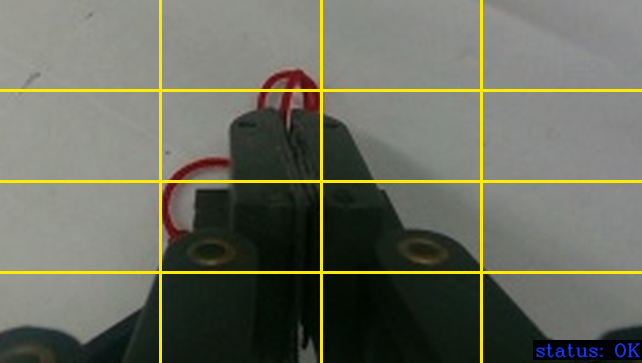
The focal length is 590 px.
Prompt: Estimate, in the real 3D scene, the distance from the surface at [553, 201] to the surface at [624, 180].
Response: 0.014 meters

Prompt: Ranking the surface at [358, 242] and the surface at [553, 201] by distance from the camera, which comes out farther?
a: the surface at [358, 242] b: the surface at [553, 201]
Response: b

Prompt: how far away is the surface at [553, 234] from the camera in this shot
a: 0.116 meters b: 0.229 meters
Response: a

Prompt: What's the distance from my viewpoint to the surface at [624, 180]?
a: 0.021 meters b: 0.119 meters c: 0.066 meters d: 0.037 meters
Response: b

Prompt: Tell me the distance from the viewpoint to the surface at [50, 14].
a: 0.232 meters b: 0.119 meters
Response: b

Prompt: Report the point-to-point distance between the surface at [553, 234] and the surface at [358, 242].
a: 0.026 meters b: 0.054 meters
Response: b

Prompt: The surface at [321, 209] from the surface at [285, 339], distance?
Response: 0.020 meters

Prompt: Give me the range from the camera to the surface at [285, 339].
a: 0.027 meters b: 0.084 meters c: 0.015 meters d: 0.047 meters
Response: b

